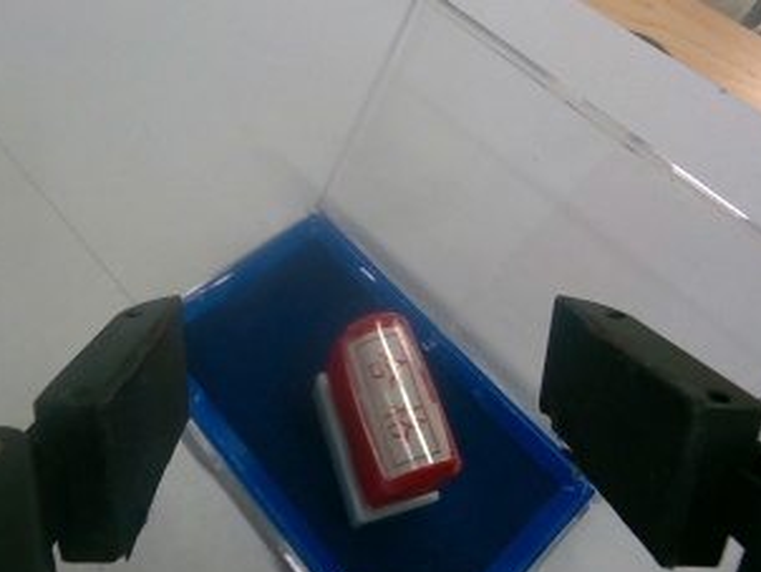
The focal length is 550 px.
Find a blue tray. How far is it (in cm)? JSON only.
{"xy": [449, 553], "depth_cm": 15.6}
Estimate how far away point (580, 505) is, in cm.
16.3
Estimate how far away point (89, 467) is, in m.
0.067
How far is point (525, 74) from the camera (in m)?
0.273
